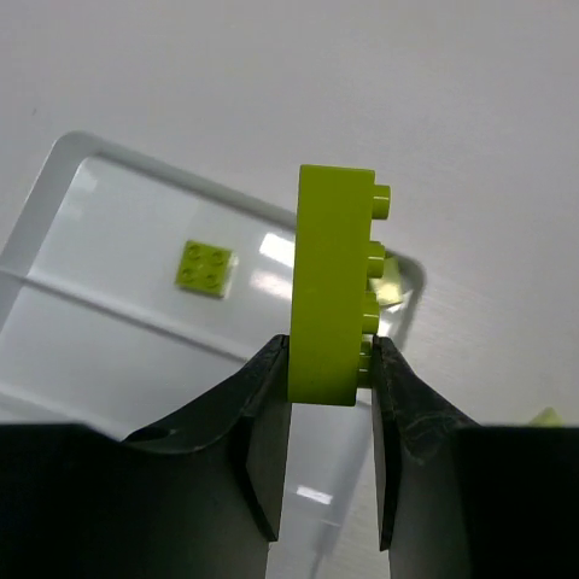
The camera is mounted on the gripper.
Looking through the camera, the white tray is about 335 mm away.
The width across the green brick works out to 19 mm.
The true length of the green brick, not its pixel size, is 63 mm.
